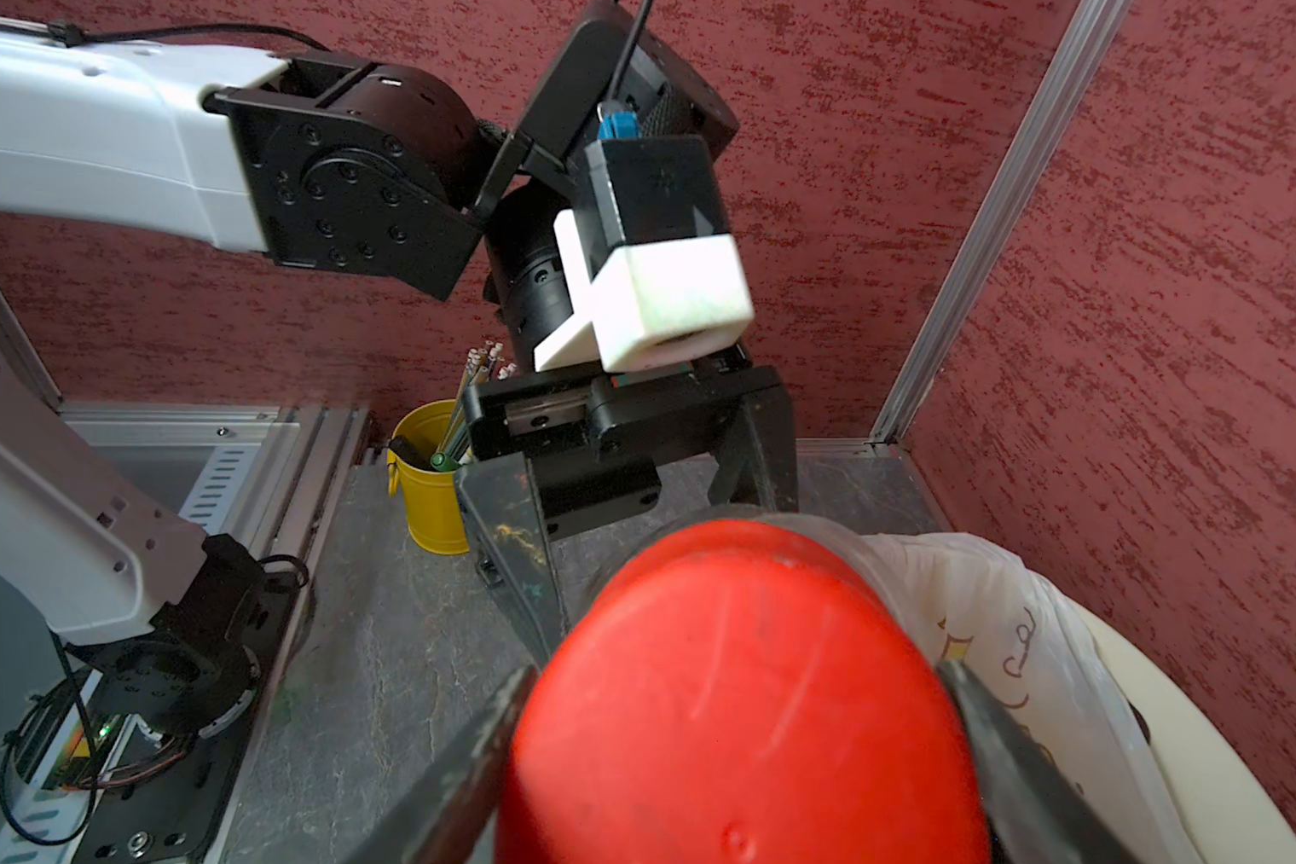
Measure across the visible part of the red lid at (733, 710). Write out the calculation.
True size ≈ 5.8 cm
Endpoints: (524, 710), (955, 710)
Size in pixels = 955 - 524 = 431 px
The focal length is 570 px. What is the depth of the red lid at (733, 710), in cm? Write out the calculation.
Distance from the camera = focal length · true size / size in pixels = 570 · 5.8 / 431 = 7.7 cm
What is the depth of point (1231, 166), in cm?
47.5
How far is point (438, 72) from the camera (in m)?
0.496
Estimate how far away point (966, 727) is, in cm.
8.8
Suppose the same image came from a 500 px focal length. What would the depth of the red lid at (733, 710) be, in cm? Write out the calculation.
Distance from the camera = focal length · true size / size in pixels = 500 · 5.8 / 431 = 6.7 cm
